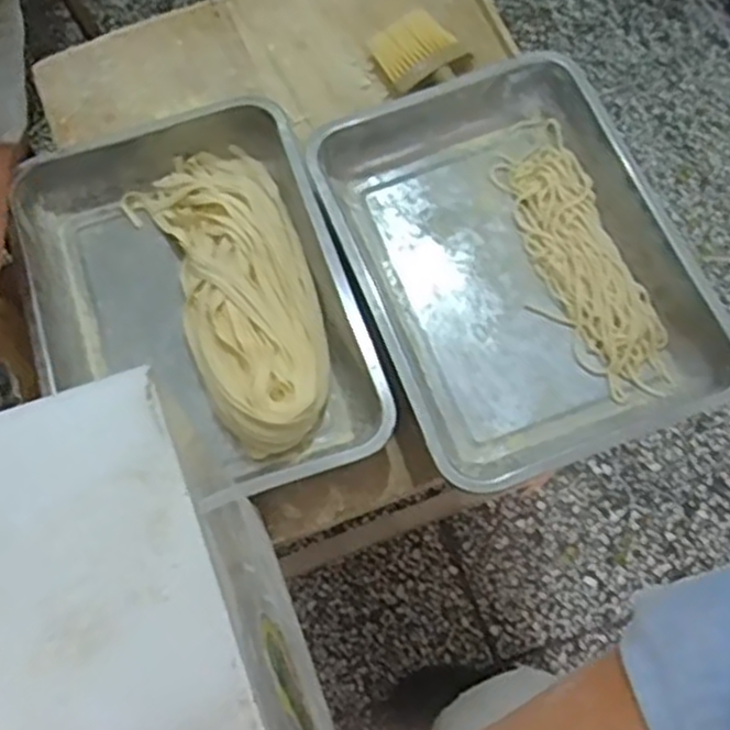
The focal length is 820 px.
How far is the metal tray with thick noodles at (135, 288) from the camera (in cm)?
77.8
